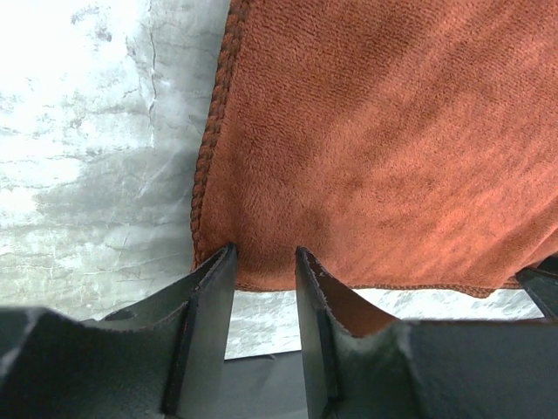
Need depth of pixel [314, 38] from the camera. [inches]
It's about 4.2 inches away.
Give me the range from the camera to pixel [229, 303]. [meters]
The depth is 0.136 meters.
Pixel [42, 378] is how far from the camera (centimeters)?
Estimated at 3.5 centimeters.
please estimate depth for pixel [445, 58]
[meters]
0.125 meters from the camera.
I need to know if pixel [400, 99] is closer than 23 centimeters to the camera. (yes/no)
Yes.
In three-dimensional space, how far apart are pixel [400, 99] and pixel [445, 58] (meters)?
I'd say 0.021 meters.
